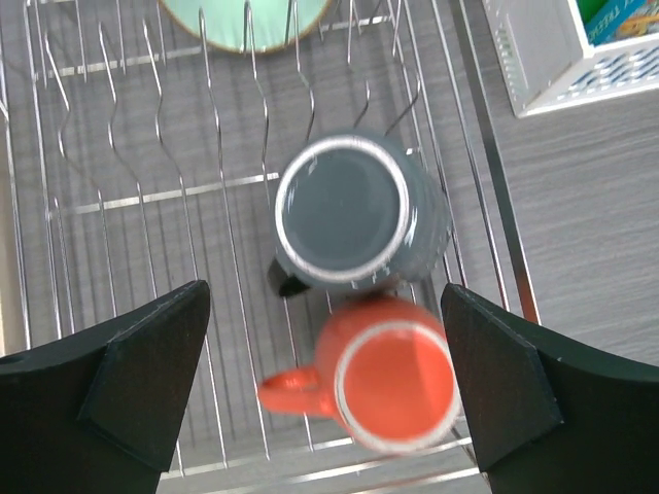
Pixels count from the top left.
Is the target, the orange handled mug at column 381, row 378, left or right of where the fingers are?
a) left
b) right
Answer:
b)
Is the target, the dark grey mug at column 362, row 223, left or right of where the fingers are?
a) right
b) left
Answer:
a)
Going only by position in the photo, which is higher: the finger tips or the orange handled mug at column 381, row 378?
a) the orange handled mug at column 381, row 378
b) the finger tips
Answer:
b)
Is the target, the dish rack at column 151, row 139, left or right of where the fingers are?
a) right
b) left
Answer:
b)
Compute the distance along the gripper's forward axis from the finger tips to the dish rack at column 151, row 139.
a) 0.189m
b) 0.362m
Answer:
a)
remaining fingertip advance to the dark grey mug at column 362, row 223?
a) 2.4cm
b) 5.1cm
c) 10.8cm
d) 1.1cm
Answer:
b)
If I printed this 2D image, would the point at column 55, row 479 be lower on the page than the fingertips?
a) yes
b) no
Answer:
a)
